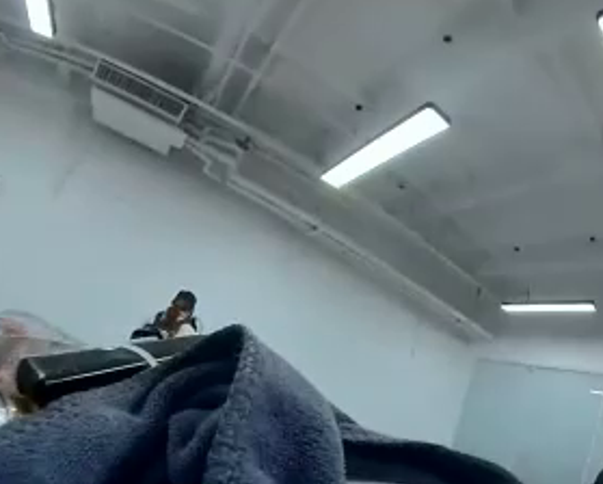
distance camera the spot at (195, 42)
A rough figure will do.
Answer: About 9 ft
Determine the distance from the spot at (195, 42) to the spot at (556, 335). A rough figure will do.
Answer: About 20 ft
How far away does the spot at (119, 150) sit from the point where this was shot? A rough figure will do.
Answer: About 11 ft
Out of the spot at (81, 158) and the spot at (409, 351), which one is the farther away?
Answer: The spot at (409, 351)
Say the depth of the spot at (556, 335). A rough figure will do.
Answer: About 14 ft
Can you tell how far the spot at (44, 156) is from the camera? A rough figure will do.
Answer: About 10 ft
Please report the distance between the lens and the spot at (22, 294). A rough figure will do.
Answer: About 8 ft
